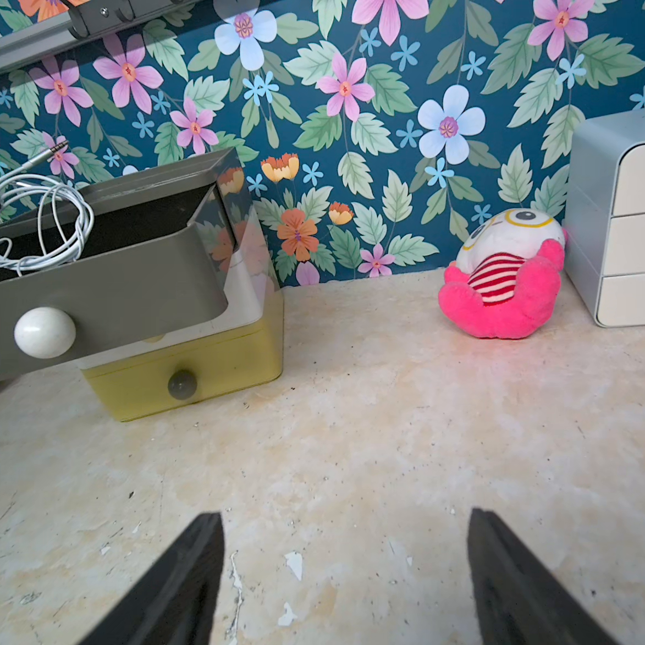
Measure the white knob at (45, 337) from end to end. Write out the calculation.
Real size ≈ 2.9 cm
Opposite edges: (45, 307), (45, 358)
Size in the image = 358 - 307 = 51 px
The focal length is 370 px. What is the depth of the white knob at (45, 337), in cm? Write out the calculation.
Distance = focal length × real size / size in the image = 370 × 2.9 / 51 = 21.0 cm
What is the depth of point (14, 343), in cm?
23.7
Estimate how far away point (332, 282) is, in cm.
60.4
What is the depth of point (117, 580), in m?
0.271
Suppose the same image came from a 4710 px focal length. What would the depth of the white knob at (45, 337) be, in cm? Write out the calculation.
Distance = focal length × real size / size in the image = 4710 × 2.9 / 51 = 267.8 cm
